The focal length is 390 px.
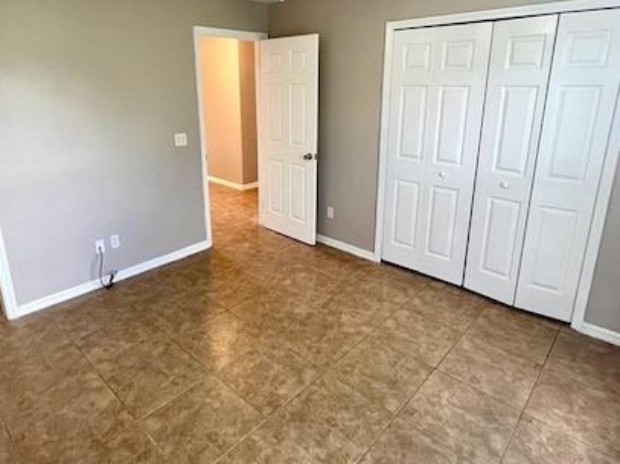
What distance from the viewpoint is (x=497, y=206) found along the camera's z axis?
112 inches

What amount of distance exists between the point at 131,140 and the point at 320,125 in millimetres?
1702

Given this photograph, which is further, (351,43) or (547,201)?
(351,43)

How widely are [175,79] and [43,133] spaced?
1.11 meters

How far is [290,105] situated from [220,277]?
1.74 m

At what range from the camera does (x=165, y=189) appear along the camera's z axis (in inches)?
132

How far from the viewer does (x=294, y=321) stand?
278 cm

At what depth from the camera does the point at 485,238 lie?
9.79 ft

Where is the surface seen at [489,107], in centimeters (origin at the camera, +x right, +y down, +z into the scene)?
(123, -88, 267)

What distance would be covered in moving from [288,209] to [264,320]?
1.55 meters

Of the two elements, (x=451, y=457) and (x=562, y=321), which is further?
(x=562, y=321)

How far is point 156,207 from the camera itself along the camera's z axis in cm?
334

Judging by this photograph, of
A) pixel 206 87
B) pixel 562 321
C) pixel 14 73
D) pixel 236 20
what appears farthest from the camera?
pixel 206 87

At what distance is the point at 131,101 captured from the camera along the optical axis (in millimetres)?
2893

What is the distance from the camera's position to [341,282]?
3.31 metres

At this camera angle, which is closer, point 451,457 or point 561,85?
point 451,457

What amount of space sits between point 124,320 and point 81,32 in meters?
2.04

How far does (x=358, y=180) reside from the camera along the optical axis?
357 centimetres

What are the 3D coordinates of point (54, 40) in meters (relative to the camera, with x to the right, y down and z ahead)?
(-1.73, -1.30, 2.37)

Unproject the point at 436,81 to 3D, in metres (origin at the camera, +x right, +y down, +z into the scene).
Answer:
(0.94, -1.15, 2.85)

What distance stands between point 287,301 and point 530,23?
2.48m

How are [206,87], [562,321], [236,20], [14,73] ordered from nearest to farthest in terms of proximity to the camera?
[14,73]
[562,321]
[236,20]
[206,87]

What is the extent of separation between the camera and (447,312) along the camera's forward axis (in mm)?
2941
